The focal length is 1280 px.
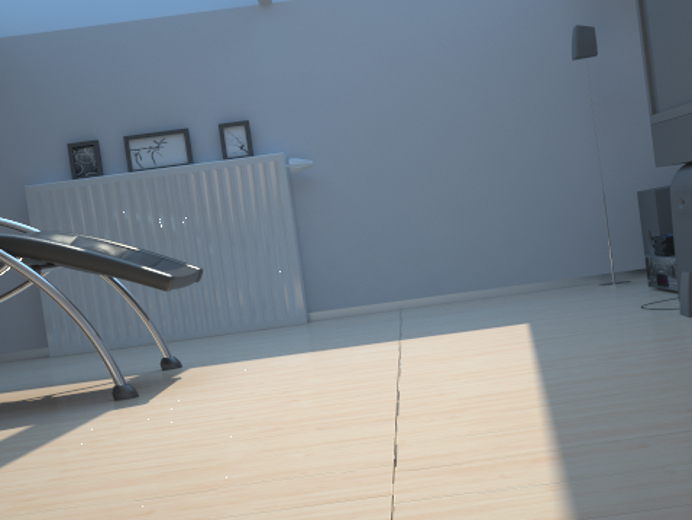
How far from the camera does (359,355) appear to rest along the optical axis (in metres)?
4.23

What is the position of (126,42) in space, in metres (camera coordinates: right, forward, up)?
(-1.02, 6.10, 1.01)

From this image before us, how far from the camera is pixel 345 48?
6057 mm

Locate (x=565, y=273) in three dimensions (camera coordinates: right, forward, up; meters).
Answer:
(1.04, 6.04, -0.06)

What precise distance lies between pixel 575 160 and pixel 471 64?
667 mm

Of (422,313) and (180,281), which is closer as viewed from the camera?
(180,281)

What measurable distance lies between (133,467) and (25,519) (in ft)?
1.33

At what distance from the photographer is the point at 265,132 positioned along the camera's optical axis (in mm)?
6088

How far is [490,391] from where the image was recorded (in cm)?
299

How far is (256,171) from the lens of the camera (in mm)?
5968

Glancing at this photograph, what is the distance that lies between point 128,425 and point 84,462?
1.69 ft

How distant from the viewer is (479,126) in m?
6.04

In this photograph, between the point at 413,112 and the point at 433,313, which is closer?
the point at 433,313

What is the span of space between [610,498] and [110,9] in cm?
484

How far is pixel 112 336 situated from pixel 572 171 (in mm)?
2285

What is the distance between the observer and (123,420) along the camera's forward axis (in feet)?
11.2

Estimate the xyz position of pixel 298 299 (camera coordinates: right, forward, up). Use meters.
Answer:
(-0.22, 5.98, -0.18)

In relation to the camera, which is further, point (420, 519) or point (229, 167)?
point (229, 167)

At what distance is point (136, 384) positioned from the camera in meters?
4.29

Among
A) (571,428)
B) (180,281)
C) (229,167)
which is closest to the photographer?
(571,428)

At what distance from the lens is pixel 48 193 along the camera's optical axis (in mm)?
6020

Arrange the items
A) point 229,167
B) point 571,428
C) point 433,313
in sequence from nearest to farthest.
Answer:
point 571,428 → point 433,313 → point 229,167

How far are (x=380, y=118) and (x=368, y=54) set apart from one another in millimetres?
302
